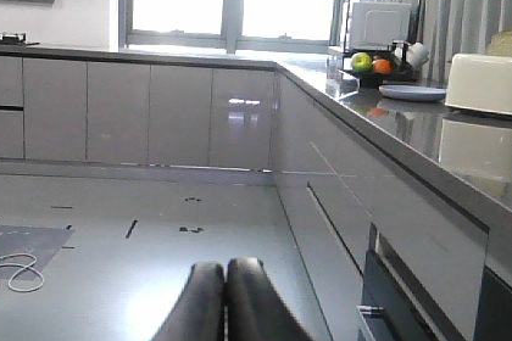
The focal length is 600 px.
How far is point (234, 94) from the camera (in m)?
3.926
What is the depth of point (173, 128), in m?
3.989
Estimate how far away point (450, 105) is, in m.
1.671
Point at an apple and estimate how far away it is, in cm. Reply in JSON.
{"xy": [363, 66], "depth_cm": 229.9}
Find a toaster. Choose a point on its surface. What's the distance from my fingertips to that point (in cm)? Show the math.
Where the fingertips would meet: pixel (225, 299), depth ≈ 12.0 cm
Toaster: pixel (488, 84), depth ≈ 159.7 cm
Ahead = object depth - fingertip depth = 159.7 - 12.0 = 147.7 cm
Right of the fingertips ≈ 69.4 cm
Down from the fingertips ≈ -20.0 cm
Straight-line distance = √(ahead² + right² + down²) = √(147.7² + 69.4² + (-20.0)²) = 164.4 cm
